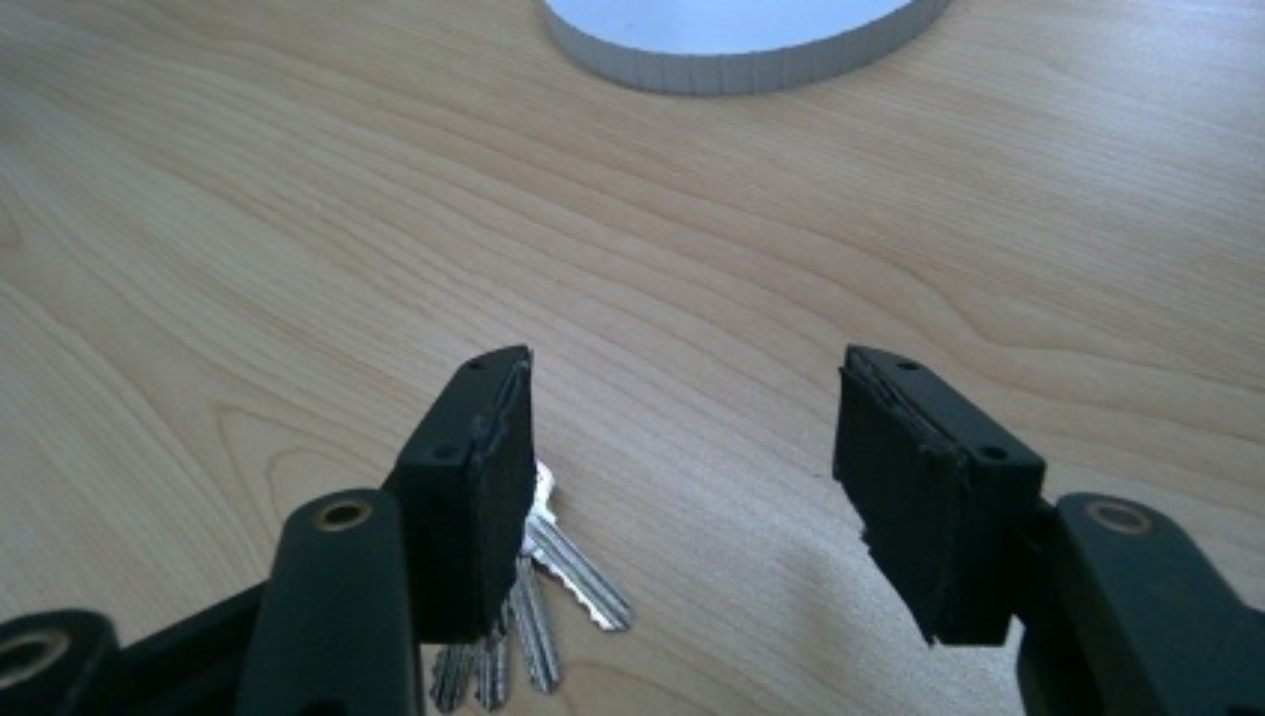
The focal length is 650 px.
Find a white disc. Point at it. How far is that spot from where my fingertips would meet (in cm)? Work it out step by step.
Where the fingertips would meet: pixel (682, 395), depth ~ 11.2 cm
White disc: pixel (666, 46), depth ~ 22.0 cm
Forward = object depth - fingertip depth = 22.0 - 11.2 = 10.8 cm
Right of the fingertips ~ 0.3 cm
Down from the fingertips ~ -11.3 cm
Total distance = sqrt(forward**2 + right**2 + down**2) = sqrt(10.8**2 + 0.3**2 + (-11.3)**2) = 15.6 cm
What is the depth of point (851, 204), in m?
0.190
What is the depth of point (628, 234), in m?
0.198
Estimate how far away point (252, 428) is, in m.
0.183
